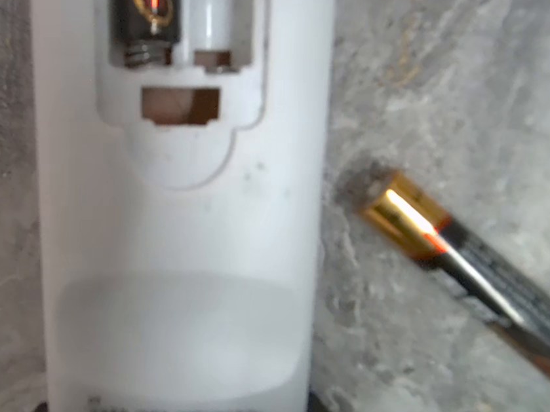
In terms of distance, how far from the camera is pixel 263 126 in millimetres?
69

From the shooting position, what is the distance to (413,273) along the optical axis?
0.308 feet

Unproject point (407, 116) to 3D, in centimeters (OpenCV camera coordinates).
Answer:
(2.3, -1.6, 8.7)

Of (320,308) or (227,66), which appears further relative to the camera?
(320,308)

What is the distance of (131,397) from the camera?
0.075 m

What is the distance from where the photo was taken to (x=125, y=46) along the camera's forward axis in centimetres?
6.3

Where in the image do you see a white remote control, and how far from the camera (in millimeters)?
[181, 242], 70 millimeters

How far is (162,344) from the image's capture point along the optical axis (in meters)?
0.074

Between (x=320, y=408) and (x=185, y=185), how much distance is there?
52mm

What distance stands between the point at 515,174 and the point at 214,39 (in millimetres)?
57

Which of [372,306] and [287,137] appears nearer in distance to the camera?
[287,137]

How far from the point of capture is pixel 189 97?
68 millimetres

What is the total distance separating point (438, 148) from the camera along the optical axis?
88 mm

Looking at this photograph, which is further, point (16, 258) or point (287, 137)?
point (16, 258)

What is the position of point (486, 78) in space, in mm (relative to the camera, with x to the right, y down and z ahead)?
(35, -21, 85)

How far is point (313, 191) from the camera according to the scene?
2.98 inches

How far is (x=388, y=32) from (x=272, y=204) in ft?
0.121
